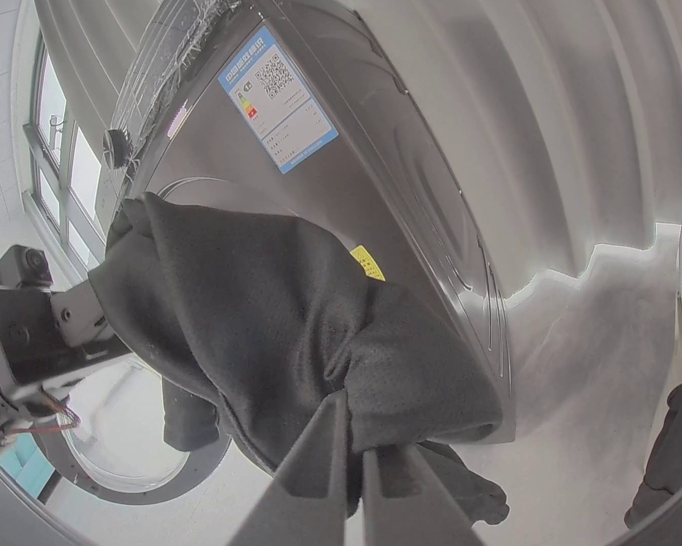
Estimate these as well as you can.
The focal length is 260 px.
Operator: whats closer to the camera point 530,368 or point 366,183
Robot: Point 366,183.
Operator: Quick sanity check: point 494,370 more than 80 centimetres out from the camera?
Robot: Nope.
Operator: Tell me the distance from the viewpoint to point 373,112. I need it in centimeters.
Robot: 23.7 centimetres.
